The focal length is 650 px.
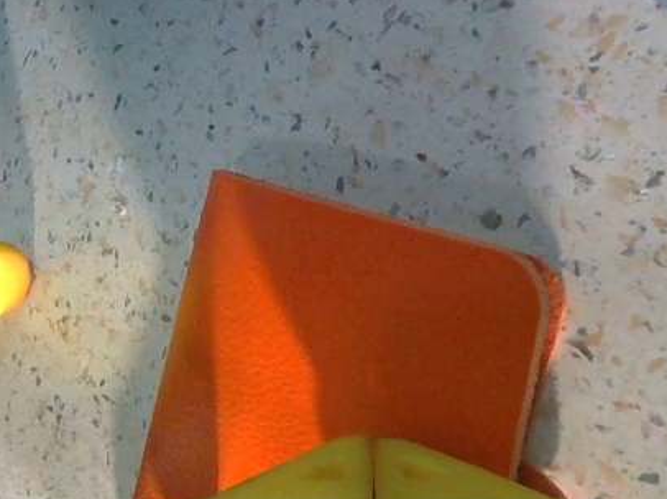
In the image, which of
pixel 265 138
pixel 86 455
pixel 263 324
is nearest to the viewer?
pixel 263 324

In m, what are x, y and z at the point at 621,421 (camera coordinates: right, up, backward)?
(0.041, -0.024, -0.090)

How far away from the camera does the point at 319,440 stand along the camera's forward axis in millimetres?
103

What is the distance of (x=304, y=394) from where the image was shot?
0.10 metres

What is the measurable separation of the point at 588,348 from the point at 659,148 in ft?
0.10

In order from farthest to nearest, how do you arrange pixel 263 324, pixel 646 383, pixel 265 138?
pixel 265 138 > pixel 263 324 > pixel 646 383

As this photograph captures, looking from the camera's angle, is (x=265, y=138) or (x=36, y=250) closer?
(x=265, y=138)

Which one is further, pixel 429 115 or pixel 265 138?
pixel 265 138

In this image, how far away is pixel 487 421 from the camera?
3.56 inches

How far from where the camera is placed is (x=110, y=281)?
0.16 m

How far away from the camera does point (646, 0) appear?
3.61 inches

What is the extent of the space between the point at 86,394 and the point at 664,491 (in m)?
0.13

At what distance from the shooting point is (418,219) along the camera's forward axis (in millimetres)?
111

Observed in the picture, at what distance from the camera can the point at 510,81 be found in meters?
0.10

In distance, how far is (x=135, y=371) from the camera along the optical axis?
151mm

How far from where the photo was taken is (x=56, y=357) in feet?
0.56

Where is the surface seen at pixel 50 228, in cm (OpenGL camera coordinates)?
(-7.6, 0.6, -17.6)

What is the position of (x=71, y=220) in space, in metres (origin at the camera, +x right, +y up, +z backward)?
(-0.068, 0.008, -0.170)

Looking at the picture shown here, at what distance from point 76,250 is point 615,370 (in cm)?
13.3

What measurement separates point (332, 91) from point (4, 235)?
4.61 inches

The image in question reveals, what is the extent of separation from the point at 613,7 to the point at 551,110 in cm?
1.8

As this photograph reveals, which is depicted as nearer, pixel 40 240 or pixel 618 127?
pixel 618 127
